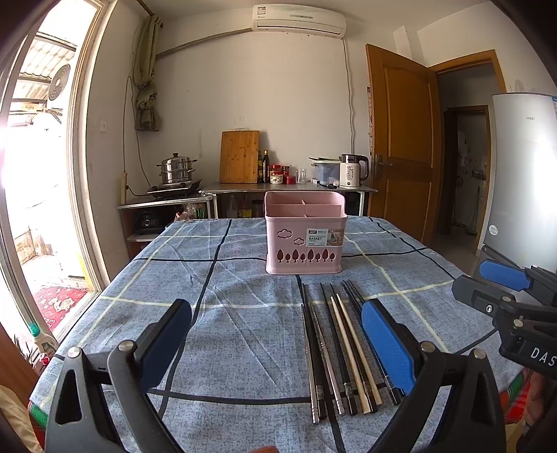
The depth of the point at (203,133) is 5.1 ft.
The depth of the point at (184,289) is 1.1 ft.
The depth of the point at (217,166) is 5.4 ft.
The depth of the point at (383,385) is 0.5 ft.
